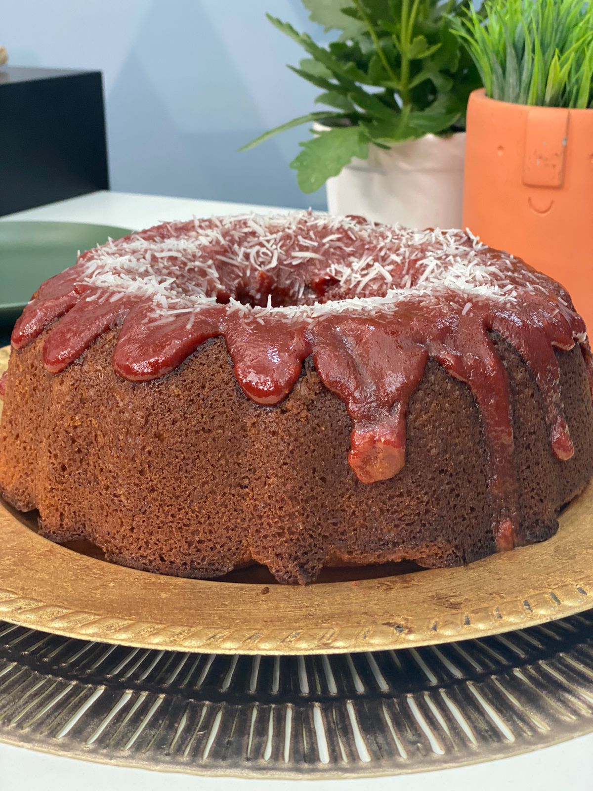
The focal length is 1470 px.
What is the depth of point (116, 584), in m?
0.77
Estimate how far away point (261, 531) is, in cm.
79.6
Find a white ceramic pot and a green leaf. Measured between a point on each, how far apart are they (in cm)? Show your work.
White ceramic pot: pixel (405, 184), depth ≈ 115.5 cm
Green leaf: pixel (291, 125), depth ≈ 117.7 cm
Offset across the image ≈ 10.3 cm
Depth offset = 117.7 − 115.5 = 2.2 cm
Total distance = √(offset across the image² + depth offset²) = √(10.3² + 2.2²) = 10.5 cm
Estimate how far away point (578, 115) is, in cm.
94.3
